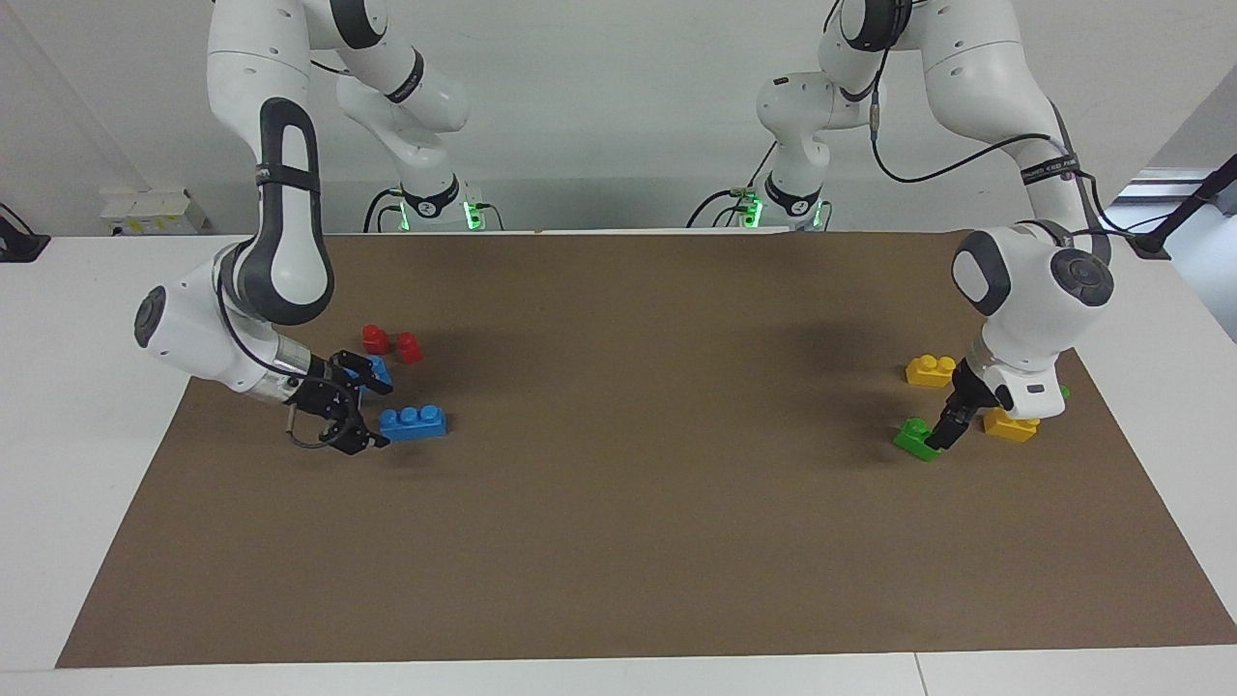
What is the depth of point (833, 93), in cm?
110.9
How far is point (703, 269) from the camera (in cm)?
119.8
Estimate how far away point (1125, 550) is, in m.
0.89
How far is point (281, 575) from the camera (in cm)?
83.8
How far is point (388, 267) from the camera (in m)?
1.18
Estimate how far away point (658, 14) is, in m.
1.49
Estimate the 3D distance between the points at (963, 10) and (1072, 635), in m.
0.83
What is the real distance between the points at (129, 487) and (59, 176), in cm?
146.6
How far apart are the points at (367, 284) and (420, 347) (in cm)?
20.1
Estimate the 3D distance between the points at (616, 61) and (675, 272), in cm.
74.7
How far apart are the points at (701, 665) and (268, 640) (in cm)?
57.5
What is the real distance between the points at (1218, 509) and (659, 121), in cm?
147.7
